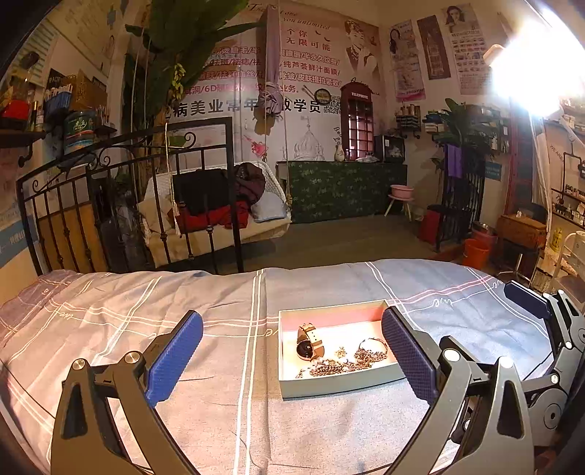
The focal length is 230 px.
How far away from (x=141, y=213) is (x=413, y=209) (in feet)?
10.80

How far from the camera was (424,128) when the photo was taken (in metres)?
2.49

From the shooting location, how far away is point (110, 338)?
1.094ft

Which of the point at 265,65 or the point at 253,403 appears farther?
the point at 265,65

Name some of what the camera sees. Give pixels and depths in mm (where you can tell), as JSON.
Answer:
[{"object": "green-clothed counter", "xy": [347, 190], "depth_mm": 2738}, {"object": "tan strap", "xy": [308, 342]}, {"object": "grey-blue plaid spread", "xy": [219, 402], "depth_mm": 254}]

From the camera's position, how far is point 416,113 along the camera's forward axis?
8.194ft

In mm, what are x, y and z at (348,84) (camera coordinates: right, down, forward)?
(838, -2392, 2625)

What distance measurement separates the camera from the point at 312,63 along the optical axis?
93.46 inches

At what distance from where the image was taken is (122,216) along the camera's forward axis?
1.81 meters

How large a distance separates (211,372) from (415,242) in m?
2.26

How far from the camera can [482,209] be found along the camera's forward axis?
6.474ft

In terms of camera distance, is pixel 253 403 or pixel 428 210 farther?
pixel 428 210

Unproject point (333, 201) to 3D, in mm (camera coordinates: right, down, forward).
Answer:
(510, -554, 2716)

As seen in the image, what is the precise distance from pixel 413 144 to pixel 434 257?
2.06 meters

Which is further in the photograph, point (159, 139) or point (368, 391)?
point (159, 139)

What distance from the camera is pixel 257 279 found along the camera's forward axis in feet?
1.82

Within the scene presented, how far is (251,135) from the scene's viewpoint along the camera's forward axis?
8.215 ft

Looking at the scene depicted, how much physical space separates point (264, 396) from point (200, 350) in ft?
0.50
